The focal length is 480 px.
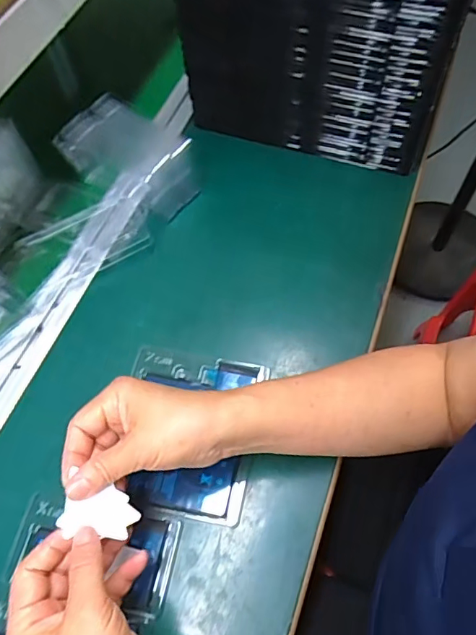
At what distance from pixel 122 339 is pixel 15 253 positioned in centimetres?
15.9

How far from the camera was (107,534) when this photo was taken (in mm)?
327

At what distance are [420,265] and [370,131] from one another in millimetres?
860

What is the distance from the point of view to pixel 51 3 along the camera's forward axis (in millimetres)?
420

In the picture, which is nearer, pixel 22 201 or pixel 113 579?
pixel 113 579

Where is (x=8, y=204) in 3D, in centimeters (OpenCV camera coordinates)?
(-26.1, -12.8, 57.2)

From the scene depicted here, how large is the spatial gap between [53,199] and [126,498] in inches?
15.11

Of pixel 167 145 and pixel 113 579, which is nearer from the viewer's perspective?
pixel 113 579

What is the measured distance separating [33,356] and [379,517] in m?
0.39

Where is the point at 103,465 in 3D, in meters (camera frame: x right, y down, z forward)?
(-0.090, 0.100, 0.325)

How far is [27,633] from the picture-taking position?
0.908 feet

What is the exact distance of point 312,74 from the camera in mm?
512

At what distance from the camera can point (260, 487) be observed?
40.9 centimetres

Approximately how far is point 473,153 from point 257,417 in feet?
3.39

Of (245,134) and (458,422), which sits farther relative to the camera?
(245,134)

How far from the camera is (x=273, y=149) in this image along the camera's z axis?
61.0 cm

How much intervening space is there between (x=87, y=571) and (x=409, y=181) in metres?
0.52

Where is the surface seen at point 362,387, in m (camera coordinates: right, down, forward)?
(0.099, 0.056, 0.374)

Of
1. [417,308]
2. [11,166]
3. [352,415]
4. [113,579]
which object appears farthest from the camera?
[417,308]

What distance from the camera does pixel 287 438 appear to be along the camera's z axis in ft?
1.19

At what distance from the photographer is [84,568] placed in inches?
11.49

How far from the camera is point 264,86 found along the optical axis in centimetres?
54.2

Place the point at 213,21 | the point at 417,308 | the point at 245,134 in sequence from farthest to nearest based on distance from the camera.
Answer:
the point at 417,308 > the point at 245,134 > the point at 213,21
